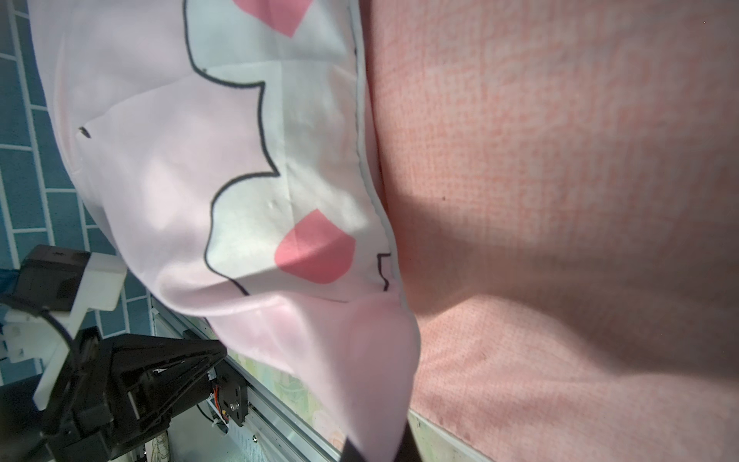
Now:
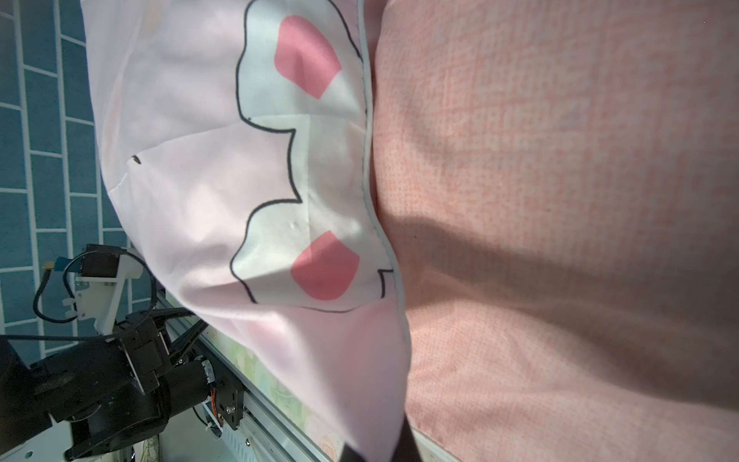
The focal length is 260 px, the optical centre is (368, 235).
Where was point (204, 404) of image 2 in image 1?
[209, 401]
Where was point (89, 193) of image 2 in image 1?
[67, 188]
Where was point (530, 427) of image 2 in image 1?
[578, 420]
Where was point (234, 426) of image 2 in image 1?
[240, 423]
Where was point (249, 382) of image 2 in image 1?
[252, 378]
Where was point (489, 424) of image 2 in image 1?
[525, 418]
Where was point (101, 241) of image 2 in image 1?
[84, 241]
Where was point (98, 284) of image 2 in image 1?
moved
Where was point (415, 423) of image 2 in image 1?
[437, 418]
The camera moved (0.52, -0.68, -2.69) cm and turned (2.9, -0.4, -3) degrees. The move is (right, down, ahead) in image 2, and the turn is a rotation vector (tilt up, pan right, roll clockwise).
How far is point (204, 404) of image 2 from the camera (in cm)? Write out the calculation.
In image 1: (209, 401)
Lens distortion: small, but non-square pixels can throw off triangulation
Depth by eye ≈ 44.7 cm
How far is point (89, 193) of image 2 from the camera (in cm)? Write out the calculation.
In image 1: (67, 188)
Lens distortion: small
Without the rotation = (67, 188) rotated by (-2.9, 0.4, 3) degrees = (76, 186)
Disparity in x = 76 - 89 = -13 px
Pixels from centre = 76 - 368 = -292 px
Depth = (focal length * move right - pixels from centre * move ahead) / disparity = (260 * 0.52 - (-292) * (-2.69)) / (-13) = (135.2 - 785.48) / (-13) = -650.28 / (-13) = 50.0 cm
